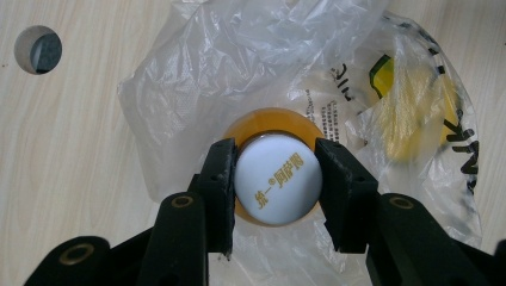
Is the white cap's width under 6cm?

yes

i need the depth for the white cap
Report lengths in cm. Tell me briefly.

About 6.9cm from the camera.

